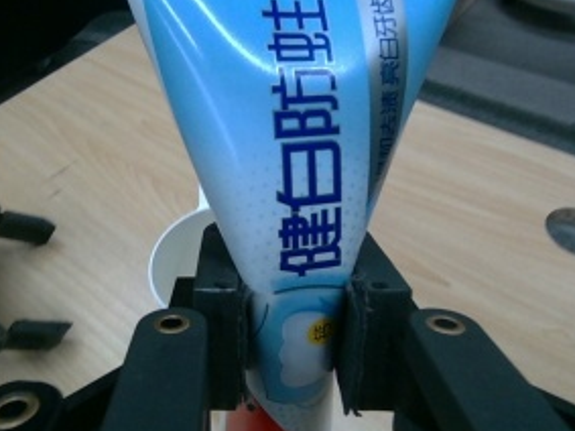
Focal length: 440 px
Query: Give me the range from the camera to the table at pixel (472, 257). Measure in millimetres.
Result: 347
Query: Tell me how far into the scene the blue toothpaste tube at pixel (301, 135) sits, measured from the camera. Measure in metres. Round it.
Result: 0.07
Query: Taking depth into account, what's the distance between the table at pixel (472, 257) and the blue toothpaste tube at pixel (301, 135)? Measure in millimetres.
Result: 313
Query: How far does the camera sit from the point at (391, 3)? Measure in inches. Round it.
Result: 3
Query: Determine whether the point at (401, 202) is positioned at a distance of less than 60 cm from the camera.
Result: yes
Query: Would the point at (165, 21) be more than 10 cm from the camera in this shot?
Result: no
